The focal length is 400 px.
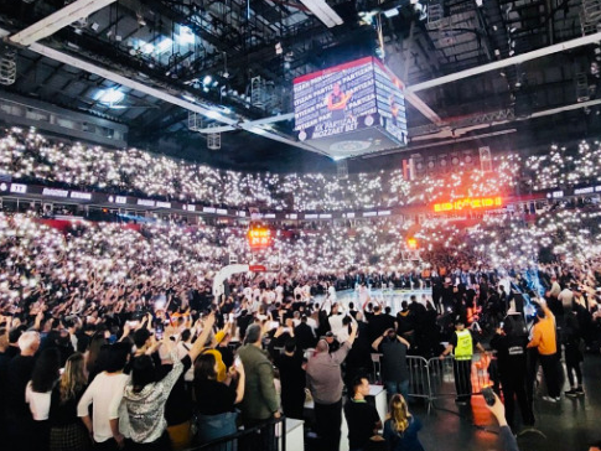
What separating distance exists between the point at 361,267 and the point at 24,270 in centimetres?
1501

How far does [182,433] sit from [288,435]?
88 centimetres

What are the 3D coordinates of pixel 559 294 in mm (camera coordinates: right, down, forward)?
(4881, 1269, 7479)

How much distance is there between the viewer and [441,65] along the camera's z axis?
1181 cm

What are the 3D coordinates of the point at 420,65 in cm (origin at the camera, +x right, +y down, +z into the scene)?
(359, -479, 1152)

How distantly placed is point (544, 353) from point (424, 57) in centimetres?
869

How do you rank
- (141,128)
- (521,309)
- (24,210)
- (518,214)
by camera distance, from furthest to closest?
(518,214)
(141,128)
(24,210)
(521,309)

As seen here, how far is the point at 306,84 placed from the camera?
23.0 ft

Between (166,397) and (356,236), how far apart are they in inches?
775

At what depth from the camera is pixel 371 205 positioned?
20.6 metres

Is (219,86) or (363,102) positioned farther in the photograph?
(219,86)

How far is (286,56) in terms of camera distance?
26.3 ft

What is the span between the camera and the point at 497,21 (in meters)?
8.47

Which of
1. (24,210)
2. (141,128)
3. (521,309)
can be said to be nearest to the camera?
(521,309)

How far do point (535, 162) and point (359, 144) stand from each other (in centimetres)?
1351

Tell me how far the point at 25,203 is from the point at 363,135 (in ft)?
35.3

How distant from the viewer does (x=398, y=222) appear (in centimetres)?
2143

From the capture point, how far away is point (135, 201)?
46.0 ft

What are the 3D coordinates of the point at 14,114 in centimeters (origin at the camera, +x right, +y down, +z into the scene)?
(-836, -328, 1173)

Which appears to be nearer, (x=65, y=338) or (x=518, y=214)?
(x=65, y=338)

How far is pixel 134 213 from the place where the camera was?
15.4 metres

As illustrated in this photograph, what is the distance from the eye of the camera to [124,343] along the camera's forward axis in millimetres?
3248

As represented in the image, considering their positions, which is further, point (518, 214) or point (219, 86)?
point (518, 214)
